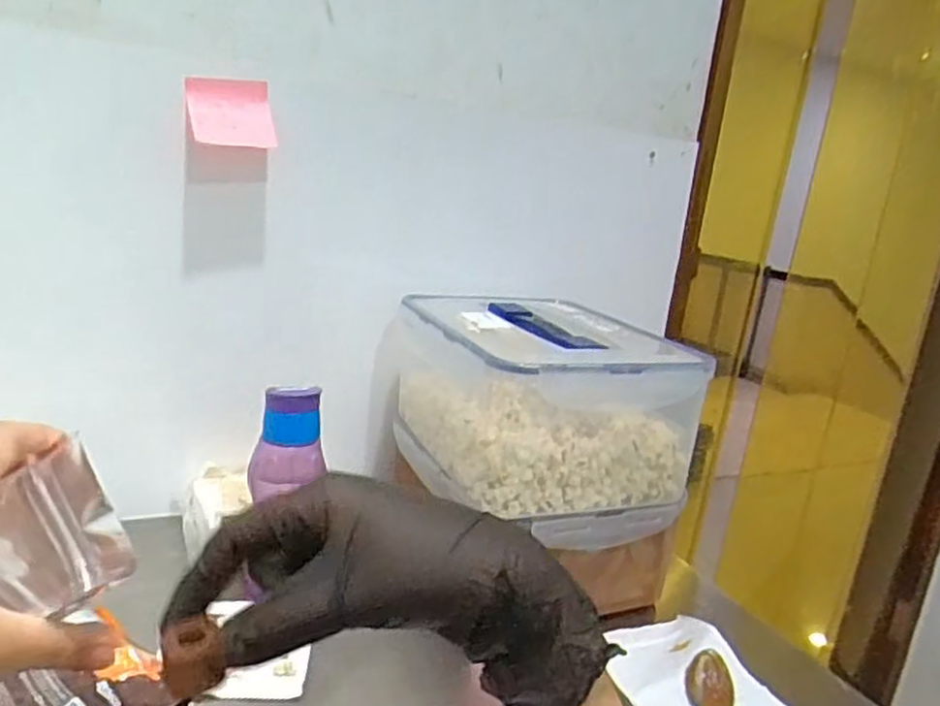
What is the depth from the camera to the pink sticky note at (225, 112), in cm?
66.7
